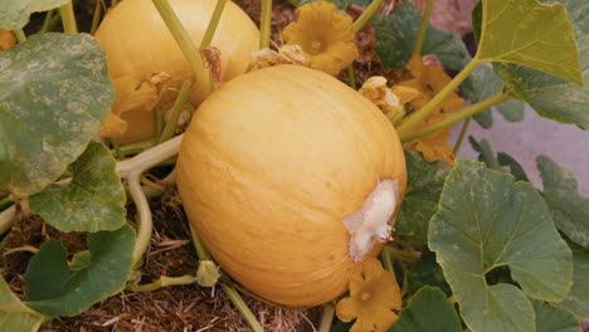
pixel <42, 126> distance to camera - 99.4 centimeters
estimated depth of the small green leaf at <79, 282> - 105.0 centimeters
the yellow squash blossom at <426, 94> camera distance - 140.5 centimeters
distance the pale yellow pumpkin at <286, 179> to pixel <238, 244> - 9.5 centimeters
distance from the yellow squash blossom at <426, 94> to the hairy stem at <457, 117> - 17.8 centimeters
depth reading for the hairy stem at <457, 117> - 123.2 centimeters
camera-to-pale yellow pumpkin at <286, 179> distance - 106.1 centimeters
